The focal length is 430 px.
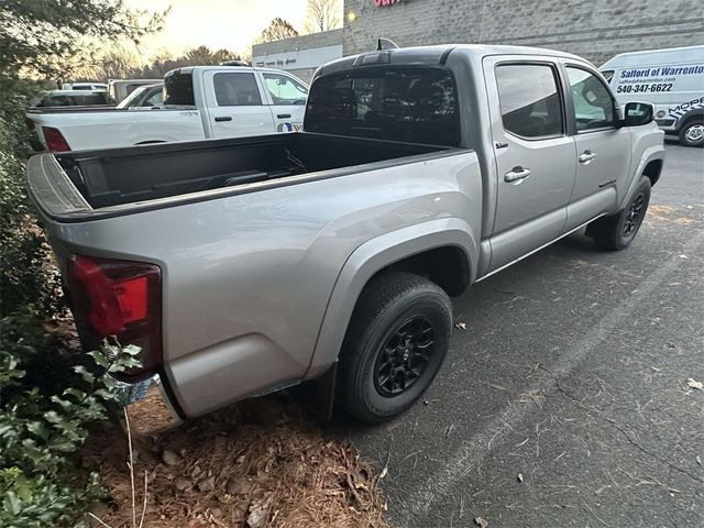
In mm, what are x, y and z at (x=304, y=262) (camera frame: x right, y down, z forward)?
(-187, -6, 1680)

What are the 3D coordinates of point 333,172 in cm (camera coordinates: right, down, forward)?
(-8, -40, 187)

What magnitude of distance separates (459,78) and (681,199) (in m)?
6.33

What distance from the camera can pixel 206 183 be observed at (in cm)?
309

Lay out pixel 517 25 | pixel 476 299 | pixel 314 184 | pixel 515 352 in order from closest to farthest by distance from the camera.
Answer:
pixel 314 184 → pixel 515 352 → pixel 476 299 → pixel 517 25

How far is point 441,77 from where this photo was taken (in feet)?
8.50

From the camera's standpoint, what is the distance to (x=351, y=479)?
80.7 inches

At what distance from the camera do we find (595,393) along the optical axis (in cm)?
262

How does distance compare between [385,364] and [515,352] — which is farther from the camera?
[515,352]

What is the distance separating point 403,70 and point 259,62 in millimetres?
41055

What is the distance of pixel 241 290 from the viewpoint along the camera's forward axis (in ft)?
5.05

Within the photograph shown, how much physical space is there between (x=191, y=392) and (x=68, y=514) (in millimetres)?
621

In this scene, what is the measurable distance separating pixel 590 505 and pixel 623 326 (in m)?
1.82

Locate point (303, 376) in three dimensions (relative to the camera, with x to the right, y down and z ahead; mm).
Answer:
(-219, 505, 1921)

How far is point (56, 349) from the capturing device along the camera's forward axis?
2.19 metres

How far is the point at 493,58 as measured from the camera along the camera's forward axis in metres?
2.62

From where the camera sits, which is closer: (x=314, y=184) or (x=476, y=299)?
(x=314, y=184)

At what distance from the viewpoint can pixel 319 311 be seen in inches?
70.4

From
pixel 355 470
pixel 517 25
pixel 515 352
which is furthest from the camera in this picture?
pixel 517 25

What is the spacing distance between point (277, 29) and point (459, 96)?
58352 millimetres

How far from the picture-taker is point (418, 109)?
9.11ft

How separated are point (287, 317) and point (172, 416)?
550mm

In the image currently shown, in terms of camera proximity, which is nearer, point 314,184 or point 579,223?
point 314,184
